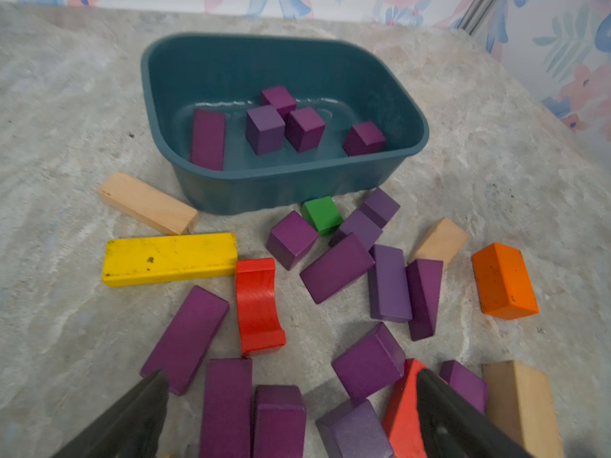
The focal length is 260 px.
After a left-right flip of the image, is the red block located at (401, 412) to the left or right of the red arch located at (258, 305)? Left.
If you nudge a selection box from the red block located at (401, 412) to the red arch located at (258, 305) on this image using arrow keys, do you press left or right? Left.
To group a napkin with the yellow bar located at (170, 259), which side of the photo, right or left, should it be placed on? Left.
